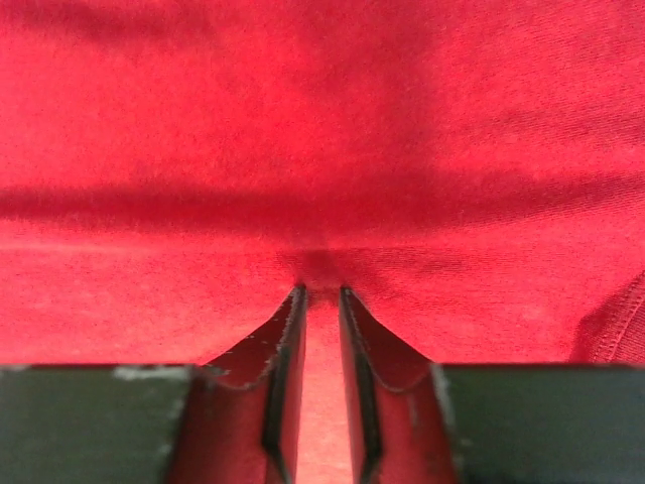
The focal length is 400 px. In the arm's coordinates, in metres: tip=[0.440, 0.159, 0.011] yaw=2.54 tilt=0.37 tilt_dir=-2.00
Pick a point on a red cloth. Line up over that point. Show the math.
Red cloth: at (435, 156)
Where the gripper would land: (321, 297)
Offset right in the image ≈ 0.036 m
Offset up in the image ≈ 0.055 m
Image right, in the arm's axes = (cos(yaw), sin(yaw)) = (cos(2.54), sin(2.54)) = (-0.824, 0.566)
Image up, in the arm's axes = (-sin(yaw), cos(yaw)) = (-0.566, -0.824)
Move = offset right × image right + offset up × image up = 0.036 × (-0.824, 0.566) + 0.055 × (-0.566, -0.824) = (-0.061, -0.025) m
Target = tip + move = (0.440, 0.159) + (-0.061, -0.025) = (0.379, 0.134) m
Length of the move = √((-0.061)² + (-0.025)²) = 0.066 m
Lined up before moving (within 0.02 m)? 0.066 ≥ 0.02, so no
